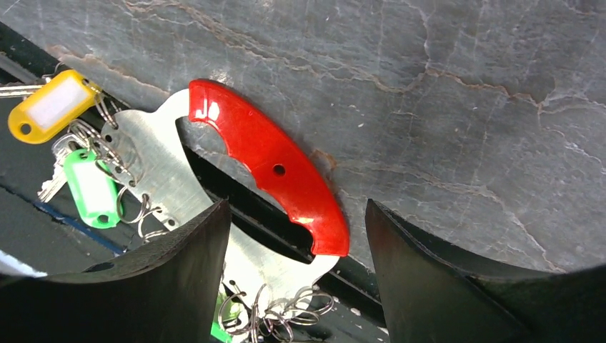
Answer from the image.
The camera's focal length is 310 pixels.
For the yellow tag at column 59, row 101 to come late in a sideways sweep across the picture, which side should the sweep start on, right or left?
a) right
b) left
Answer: a) right
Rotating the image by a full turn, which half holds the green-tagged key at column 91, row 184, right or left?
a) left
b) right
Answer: a) left
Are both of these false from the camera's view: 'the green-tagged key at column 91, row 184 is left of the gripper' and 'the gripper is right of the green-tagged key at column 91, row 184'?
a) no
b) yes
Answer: a) no
